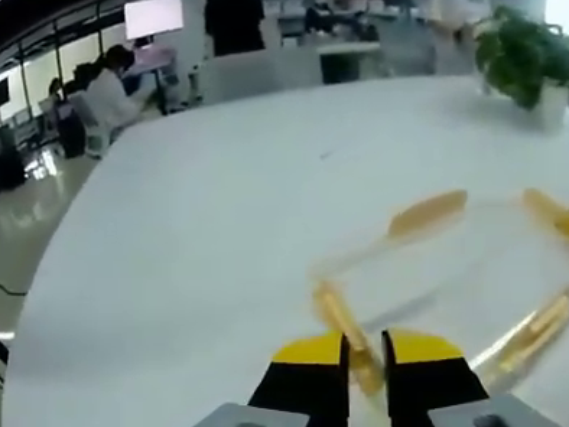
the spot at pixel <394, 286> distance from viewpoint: 0.252m.
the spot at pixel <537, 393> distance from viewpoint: 0.131m.
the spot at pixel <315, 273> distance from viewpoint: 0.288m.
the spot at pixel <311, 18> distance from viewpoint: 3.450m.
